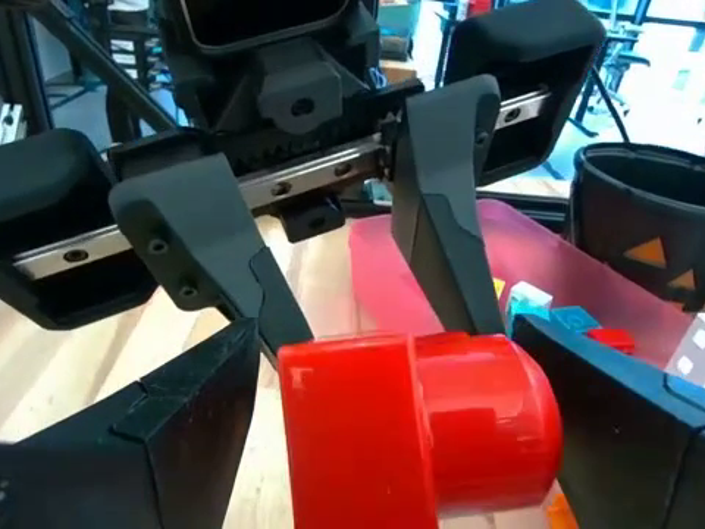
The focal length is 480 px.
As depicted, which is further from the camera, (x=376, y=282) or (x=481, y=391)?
(x=376, y=282)

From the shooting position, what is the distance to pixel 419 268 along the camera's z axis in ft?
0.471

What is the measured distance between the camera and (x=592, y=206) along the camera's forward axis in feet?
1.363

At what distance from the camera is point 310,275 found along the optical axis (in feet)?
1.576

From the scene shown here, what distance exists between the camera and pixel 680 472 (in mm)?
61

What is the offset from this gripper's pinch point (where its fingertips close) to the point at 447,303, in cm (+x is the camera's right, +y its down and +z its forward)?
(1.5, -0.8, 1.8)

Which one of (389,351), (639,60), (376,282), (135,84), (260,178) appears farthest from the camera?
(639,60)

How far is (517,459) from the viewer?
6.6cm

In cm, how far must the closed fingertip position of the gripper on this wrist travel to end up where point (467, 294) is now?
2.2

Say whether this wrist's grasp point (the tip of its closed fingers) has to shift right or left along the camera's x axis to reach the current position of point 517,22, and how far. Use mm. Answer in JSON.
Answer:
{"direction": "right", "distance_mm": 37}

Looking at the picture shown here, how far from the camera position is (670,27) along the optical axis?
11.323 feet

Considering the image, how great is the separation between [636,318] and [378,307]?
0.214m

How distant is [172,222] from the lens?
11.0cm

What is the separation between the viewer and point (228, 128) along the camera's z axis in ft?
0.443

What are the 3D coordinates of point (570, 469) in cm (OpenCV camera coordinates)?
(3.9, 3.6, 8.5)

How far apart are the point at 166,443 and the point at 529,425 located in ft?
0.162

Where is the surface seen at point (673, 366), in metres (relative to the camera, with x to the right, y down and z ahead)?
(0.190, 0.060, 0.282)

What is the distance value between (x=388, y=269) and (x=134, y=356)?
0.209 meters

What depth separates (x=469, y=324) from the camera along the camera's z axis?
4.56 inches

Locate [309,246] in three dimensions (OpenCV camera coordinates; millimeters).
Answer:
(-47, -20, 527)

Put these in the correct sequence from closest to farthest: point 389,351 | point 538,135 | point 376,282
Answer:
point 389,351 < point 538,135 < point 376,282

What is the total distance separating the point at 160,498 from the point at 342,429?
0.026 metres

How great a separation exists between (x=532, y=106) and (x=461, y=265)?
0.074 metres

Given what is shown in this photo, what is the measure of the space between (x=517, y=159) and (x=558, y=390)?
4.46 inches

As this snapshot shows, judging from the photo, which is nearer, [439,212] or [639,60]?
[439,212]

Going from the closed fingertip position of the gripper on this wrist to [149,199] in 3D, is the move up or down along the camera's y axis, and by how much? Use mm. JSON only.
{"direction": "up", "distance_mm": 33}

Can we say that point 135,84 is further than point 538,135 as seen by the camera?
Yes
